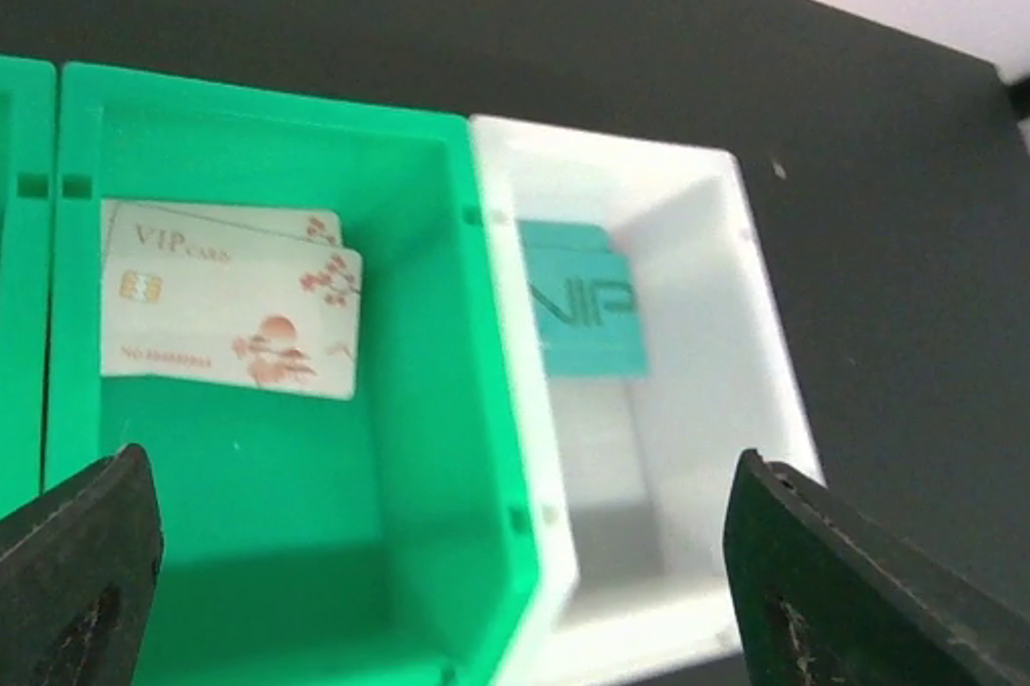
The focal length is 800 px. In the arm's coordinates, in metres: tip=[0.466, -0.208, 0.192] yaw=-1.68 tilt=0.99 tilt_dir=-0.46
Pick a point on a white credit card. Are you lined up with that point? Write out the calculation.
White credit card: pixel (205, 300)
Going straight down, the gripper lands at: (171, 565)
Error right in the image ≈ -0.004 m
Error up in the image ≈ 0.079 m
Image right, in the arm's axes = (cos(yaw), sin(yaw)) = (cos(-1.68), sin(-1.68)) = (-0.109, -0.994)
Image up, in the arm's axes = (-sin(yaw), cos(yaw)) = (0.994, -0.109)
Move = error right × image right + error up × image up = -0.004 × (-0.109, -0.994) + 0.079 × (0.994, -0.109) = (0.079, -0.005) m
Goal = tip + move = (0.466, -0.208) + (0.079, -0.005) = (0.545, -0.213) m
Distance to move = √(0.079² + (-0.005)²) = 0.079 m
Lined up (within 0.02 m)? 0.079 ≥ 0.02, so no
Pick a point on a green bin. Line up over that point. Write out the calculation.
Green bin: pixel (353, 565)
Going straight down, the gripper lands at: (171, 565)
Error right in the image ≈ 0.059 m
Error up in the image ≈ 0.002 m
Image right, in the arm's axes = (cos(yaw), sin(yaw)) = (cos(-1.68), sin(-1.68)) = (-0.109, -0.994)
Image up, in the arm's axes = (-sin(yaw), cos(yaw)) = (0.994, -0.109)
Move = error right × image right + error up × image up = 0.059 × (-0.109, -0.994) + 0.002 × (0.994, -0.109) = (-0.004, -0.059) m
Goal = tip + move = (0.466, -0.208) + (-0.004, -0.059) = (0.462, -0.267) m
Distance to move = √((-0.004)² + (-0.059)²) = 0.059 m
Lined up before moving (within 0.02 m)? 0.059 ≥ 0.02, so no
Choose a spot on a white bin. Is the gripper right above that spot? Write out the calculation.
White bin: pixel (632, 458)
Going straight down, the gripper lands at: (171, 565)
Error right in the image ≈ 0.178 m
Error up in the image ≈ 0.048 m
Image right, in the arm's axes = (cos(yaw), sin(yaw)) = (cos(-1.68), sin(-1.68)) = (-0.109, -0.994)
Image up, in the arm's axes = (-sin(yaw), cos(yaw)) = (0.994, -0.109)
Move = error right × image right + error up × image up = 0.178 × (-0.109, -0.994) + 0.048 × (0.994, -0.109) = (0.028, -0.182) m
Goal = tip + move = (0.466, -0.208) + (0.028, -0.182) = (0.494, -0.390) m
Distance to move = √(0.028² + (-0.182)²) = 0.184 m
Lined up (within 0.02 m)? 0.184 ≥ 0.02, so no
